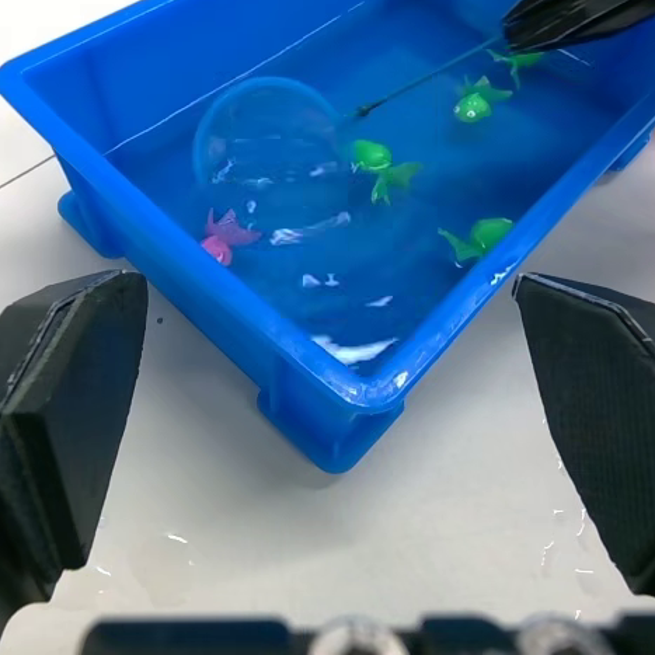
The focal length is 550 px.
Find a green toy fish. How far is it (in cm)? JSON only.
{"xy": [373, 157], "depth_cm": 26.2}
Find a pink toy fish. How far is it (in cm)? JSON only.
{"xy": [223, 234], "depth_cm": 24.1}
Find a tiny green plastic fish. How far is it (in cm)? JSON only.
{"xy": [478, 94], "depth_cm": 29.7}
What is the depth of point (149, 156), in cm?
26.6
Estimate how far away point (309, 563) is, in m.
0.202
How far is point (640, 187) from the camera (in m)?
0.298
